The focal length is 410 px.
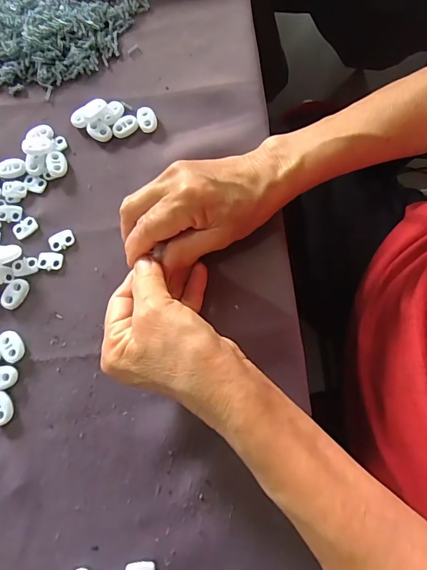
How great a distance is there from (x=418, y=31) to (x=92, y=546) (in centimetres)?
85.4

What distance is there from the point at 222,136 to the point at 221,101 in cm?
3.2

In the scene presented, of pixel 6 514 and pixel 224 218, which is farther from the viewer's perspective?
pixel 6 514

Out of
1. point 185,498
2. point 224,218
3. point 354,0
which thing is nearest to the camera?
point 224,218

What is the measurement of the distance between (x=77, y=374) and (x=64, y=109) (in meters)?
0.212

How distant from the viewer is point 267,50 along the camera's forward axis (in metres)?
0.680

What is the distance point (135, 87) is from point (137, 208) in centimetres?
13.1

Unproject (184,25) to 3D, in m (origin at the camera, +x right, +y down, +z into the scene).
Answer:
(-0.027, -0.238, 0.340)

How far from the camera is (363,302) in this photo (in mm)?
367

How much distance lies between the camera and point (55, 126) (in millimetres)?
339

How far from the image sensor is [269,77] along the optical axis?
72.4 cm

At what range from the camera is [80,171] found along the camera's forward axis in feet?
1.100

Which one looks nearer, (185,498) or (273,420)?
(273,420)

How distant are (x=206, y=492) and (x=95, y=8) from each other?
0.394 metres

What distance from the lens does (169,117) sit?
1.090ft

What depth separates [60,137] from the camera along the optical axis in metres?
0.337

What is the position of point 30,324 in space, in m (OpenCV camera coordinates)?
(-0.132, 0.024, 0.327)

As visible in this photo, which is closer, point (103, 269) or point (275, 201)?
point (275, 201)

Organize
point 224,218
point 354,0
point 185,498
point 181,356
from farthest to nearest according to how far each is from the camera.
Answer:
point 354,0 > point 185,498 > point 224,218 > point 181,356

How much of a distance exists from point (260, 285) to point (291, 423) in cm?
10.0

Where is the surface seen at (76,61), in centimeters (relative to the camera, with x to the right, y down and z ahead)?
(-12.0, -19.7, 33.7)

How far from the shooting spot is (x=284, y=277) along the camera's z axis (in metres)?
0.310

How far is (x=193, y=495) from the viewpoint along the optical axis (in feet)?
1.005
